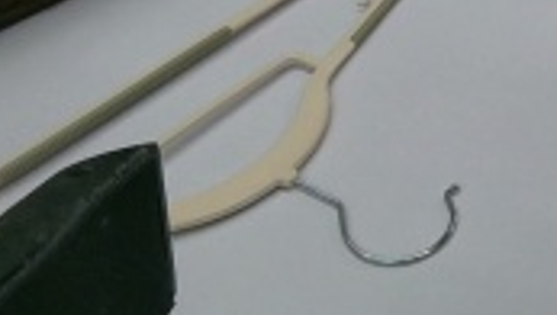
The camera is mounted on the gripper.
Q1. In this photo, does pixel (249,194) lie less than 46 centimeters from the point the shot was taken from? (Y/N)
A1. Y

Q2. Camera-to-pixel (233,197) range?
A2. Roughly 31.5 centimeters

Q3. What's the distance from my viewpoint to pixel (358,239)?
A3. Roughly 28.3 centimeters

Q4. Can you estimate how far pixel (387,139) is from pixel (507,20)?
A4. Roughly 12.0 centimeters

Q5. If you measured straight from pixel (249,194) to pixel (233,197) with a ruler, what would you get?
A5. Roughly 0.7 centimeters

